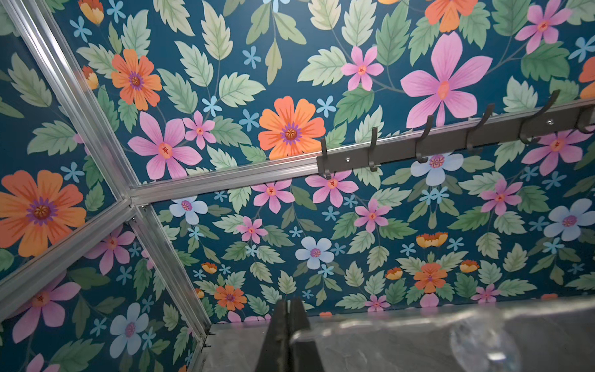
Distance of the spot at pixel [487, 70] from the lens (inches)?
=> Approx. 13.6 in.
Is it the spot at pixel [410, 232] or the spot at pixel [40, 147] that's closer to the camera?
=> The spot at pixel [40, 147].
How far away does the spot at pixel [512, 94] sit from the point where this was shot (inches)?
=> Approx. 14.1 in.
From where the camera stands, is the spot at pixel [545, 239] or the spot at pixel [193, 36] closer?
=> The spot at pixel [193, 36].
